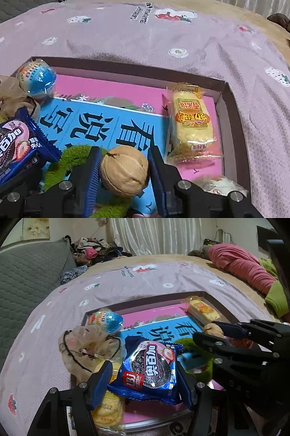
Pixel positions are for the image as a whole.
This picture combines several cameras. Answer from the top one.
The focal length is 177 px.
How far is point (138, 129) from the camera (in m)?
0.189
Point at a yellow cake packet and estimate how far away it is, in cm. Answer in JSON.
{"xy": [190, 123], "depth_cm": 15.8}
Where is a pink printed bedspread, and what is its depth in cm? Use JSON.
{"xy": [184, 40], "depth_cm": 34.1}
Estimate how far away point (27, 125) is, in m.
0.124
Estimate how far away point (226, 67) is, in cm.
26.5
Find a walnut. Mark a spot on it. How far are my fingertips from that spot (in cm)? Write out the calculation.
Where the fingertips would meet: pixel (127, 154), depth: about 12.9 cm
Walnut: pixel (123, 170), depth: about 9.6 cm
Ahead = object depth - fingertip depth = 9.6 - 12.9 = -3.3 cm
Right of the fingertips: about -0.3 cm
Down from the fingertips: about 0.1 cm
Distance = sqrt(ahead^2 + right^2 + down^2) = sqrt((-3.3)^2 + (-0.3)^2 + 0.1^2) = 3.3 cm
